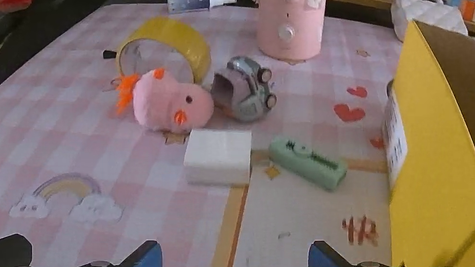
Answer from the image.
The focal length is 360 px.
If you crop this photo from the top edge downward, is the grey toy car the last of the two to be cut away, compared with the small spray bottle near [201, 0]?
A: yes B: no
A
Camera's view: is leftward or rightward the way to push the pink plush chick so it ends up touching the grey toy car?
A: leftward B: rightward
B
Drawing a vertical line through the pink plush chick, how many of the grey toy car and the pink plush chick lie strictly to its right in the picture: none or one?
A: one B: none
A
